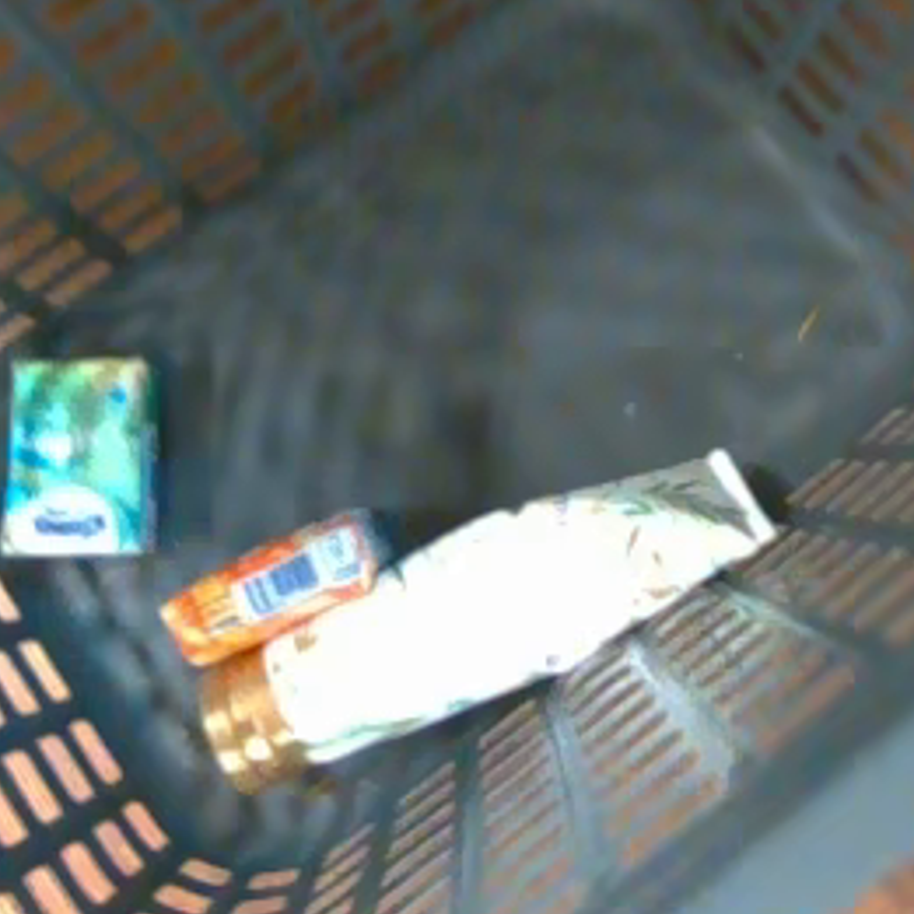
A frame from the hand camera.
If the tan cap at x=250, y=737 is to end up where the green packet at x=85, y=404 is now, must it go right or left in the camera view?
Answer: Left
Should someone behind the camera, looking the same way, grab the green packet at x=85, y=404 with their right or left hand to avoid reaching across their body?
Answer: Left
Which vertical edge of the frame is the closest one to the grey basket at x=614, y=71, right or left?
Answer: Right
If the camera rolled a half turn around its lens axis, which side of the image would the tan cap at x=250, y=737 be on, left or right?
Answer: Right
